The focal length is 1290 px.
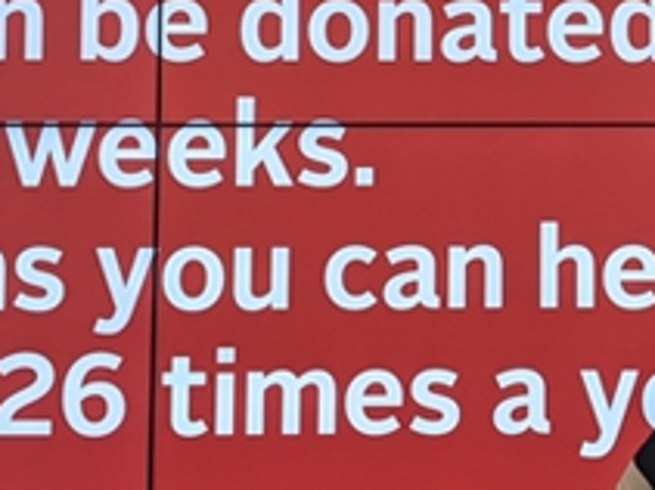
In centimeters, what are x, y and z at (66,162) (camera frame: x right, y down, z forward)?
(-42, -14, 225)

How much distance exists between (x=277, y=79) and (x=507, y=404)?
658 millimetres

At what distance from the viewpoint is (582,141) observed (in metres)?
2.10

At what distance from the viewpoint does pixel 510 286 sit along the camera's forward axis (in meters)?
2.11

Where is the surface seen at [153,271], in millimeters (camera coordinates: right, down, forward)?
(-274, 43, 2213)

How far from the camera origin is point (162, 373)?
7.22ft

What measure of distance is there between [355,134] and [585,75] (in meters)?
0.39

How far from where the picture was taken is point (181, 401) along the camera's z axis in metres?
2.19

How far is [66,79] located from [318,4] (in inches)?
17.0

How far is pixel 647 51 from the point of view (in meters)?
2.08

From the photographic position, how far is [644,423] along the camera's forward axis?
204 centimetres

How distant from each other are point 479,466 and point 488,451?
3 centimetres

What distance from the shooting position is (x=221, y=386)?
218cm

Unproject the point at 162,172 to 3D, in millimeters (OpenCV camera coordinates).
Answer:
(-260, -120, 2218)

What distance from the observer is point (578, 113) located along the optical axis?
210 centimetres

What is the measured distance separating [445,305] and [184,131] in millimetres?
516

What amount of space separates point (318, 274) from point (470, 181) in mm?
292

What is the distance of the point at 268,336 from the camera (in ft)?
7.13
